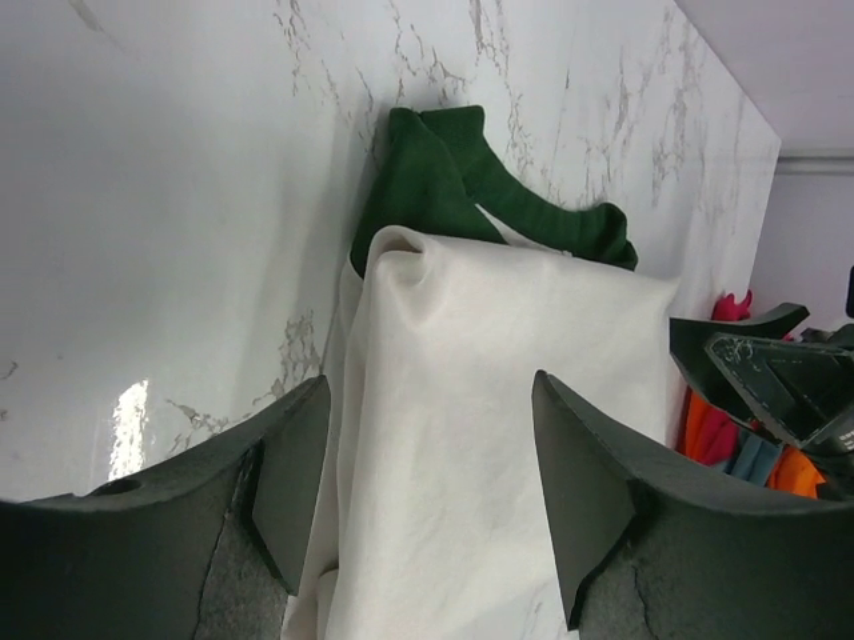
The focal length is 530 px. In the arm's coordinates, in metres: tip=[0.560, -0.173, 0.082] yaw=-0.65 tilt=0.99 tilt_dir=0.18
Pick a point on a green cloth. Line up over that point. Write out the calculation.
Green cloth: at (441, 170)
Where the gripper would land: (302, 346)
Error right in the image ≈ 0.050 m
Error up in the image ≈ 0.065 m
Image right, in the arm's axes = (cos(yaw), sin(yaw)) = (cos(-0.65), sin(-0.65)) = (0.796, -0.605)
Image up, in the arm's axes = (-sin(yaw), cos(yaw)) = (0.605, 0.796)
Move = error right × image right + error up × image up = 0.050 × (0.796, -0.605) + 0.065 × (0.605, 0.796) = (0.079, 0.021) m
New position = tip + move = (0.560, -0.173) + (0.079, 0.021) = (0.639, -0.152) m
Distance to move = √(0.079² + 0.021²) = 0.082 m
Lined up before moving (within 0.02 m)? 0.082 ≥ 0.02, so no
